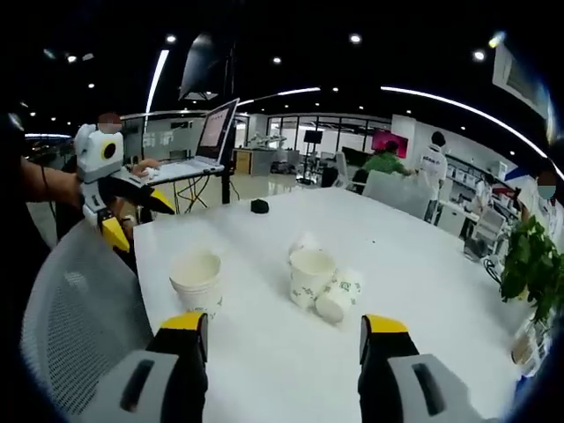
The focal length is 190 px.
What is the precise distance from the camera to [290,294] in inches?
12.86

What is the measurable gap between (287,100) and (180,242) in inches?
239.56

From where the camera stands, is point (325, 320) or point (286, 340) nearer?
point (286, 340)

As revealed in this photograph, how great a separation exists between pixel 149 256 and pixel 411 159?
5.056 m

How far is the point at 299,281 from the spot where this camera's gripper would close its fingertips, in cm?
15.0

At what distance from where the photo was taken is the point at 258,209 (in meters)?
0.658

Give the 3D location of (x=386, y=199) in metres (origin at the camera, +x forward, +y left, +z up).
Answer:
(1.032, -0.655, 0.171)

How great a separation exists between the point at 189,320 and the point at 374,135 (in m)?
3.144

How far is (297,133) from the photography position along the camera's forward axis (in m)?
5.222

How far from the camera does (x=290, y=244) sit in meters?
0.491

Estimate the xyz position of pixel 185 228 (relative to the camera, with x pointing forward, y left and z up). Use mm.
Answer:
(502, 287, -6)

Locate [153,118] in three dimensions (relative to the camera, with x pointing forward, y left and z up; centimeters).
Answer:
(410.6, 407.4, 344.6)

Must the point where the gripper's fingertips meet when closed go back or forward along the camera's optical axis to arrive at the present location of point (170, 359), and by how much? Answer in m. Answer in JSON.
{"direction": "back", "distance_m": 0.076}

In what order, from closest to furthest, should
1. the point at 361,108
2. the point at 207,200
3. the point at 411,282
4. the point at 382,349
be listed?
the point at 382,349, the point at 411,282, the point at 207,200, the point at 361,108

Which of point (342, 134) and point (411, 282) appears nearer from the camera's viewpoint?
point (411, 282)

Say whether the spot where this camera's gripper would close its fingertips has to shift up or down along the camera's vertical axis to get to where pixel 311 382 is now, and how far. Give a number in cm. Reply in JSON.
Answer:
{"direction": "down", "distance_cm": 14.4}

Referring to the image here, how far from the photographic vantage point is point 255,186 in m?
3.979

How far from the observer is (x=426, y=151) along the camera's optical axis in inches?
62.67

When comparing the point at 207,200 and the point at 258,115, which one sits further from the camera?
the point at 258,115

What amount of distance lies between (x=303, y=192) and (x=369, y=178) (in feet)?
1.660

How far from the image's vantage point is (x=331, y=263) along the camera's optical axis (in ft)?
0.932

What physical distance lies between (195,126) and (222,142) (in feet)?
19.758

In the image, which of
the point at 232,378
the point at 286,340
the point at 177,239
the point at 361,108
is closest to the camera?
the point at 232,378

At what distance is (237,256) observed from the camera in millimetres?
418

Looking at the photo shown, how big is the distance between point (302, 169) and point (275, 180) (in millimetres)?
1083

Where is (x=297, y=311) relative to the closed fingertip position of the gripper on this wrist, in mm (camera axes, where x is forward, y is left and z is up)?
(163, -15, -88)

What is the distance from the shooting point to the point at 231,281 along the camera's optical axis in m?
0.338
